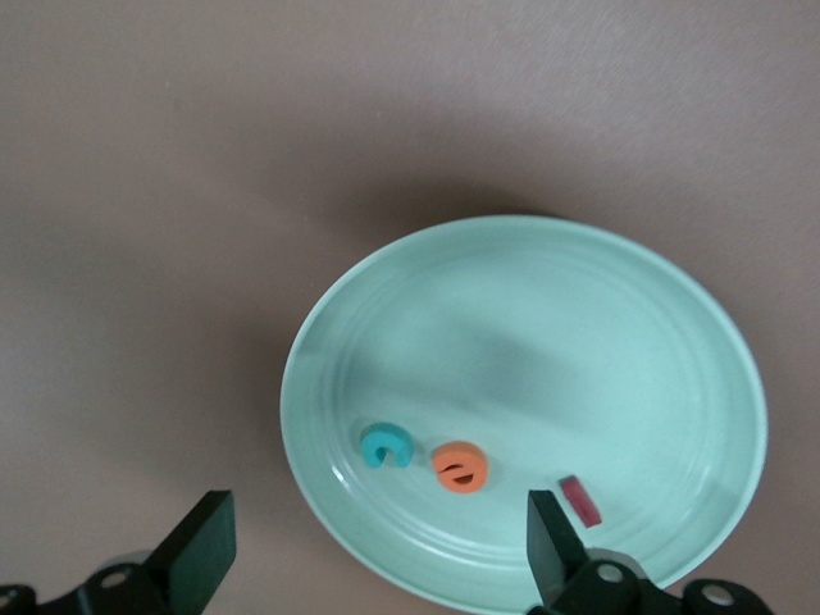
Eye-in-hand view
Horizontally speaking, is the green plate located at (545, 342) right of the tool tip?
Options: No | Yes
Yes
Ignoring left-right and up-down, how far ahead of the fingers along the gripper's pointing direction is the green plate?
Options: 2 inches | 8 inches | 4 inches
2 inches
What's the vertical misalignment between the gripper heading and the green plate, seen in the wrist cam?
Options: 2 inches down | 2 inches up
2 inches up
